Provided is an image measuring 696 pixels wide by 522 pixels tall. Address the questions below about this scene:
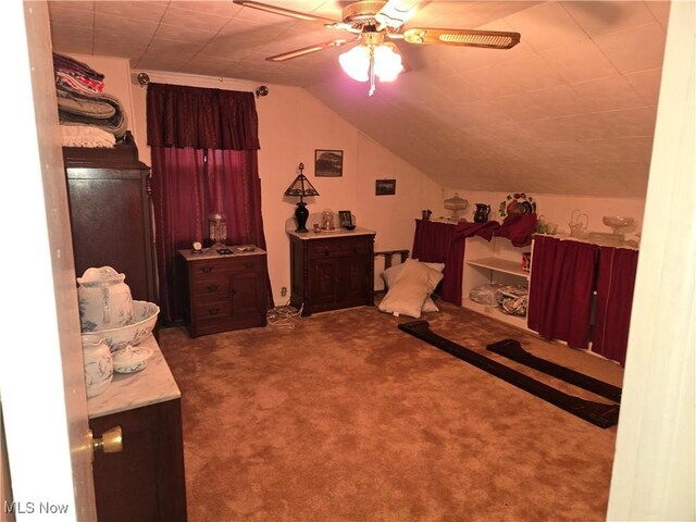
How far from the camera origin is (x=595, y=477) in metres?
2.26

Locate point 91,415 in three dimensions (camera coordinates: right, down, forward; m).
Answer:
(-0.72, 0.44, 1.27)

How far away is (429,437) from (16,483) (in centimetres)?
241

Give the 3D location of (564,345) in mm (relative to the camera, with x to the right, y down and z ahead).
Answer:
(1910, 742, 3947)

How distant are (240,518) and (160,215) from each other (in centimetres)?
298

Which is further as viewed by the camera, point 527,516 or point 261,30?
point 261,30

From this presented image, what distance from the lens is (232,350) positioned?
379 cm

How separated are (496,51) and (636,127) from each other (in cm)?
103

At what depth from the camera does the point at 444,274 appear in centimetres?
517

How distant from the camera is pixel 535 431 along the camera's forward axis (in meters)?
2.66

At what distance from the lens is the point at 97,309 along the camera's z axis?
58.0 inches

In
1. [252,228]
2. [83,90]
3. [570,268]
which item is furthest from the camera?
[252,228]

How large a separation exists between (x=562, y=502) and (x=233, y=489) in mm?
1557

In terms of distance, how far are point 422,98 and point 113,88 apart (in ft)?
8.21

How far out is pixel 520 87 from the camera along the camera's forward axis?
9.77ft

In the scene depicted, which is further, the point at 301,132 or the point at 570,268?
the point at 301,132

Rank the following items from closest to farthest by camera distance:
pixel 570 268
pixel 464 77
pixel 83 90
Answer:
pixel 83 90
pixel 464 77
pixel 570 268

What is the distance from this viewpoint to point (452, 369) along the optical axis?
3.45 metres

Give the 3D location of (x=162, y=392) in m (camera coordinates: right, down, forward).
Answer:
(-0.58, 0.41, 1.40)

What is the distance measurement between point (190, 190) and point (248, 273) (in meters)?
0.97

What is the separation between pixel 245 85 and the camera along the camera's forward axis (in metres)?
4.40

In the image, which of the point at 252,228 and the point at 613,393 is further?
the point at 252,228

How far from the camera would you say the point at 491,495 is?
7.01 ft
